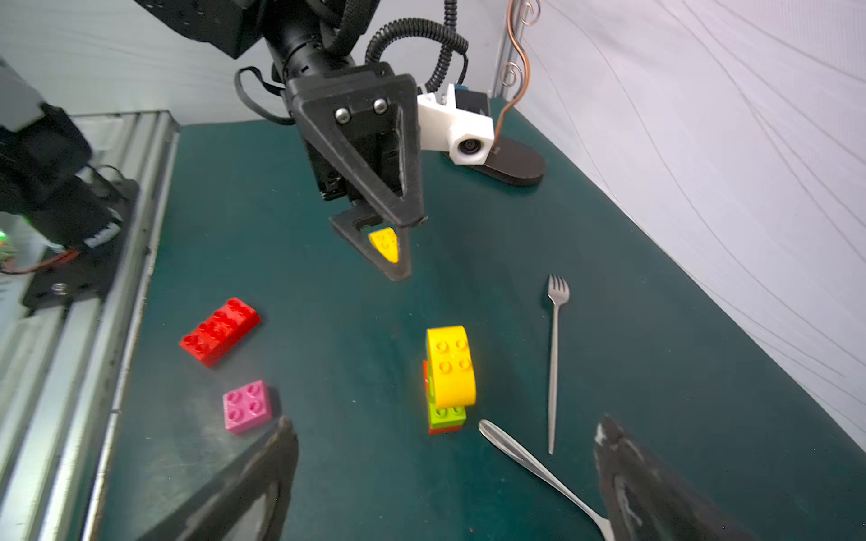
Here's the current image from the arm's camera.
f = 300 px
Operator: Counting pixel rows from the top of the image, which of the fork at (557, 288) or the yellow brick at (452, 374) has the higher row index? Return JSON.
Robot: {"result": "the yellow brick"}
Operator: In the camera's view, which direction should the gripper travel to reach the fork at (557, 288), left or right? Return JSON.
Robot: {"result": "right"}
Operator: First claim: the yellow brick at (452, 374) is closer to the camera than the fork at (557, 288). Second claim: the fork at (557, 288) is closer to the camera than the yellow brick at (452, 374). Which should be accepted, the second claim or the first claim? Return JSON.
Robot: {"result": "the first claim"}
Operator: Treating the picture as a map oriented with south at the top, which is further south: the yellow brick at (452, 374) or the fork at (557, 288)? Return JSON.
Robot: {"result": "the fork"}
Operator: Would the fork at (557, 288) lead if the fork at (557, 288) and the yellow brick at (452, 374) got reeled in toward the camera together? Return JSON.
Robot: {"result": "no"}
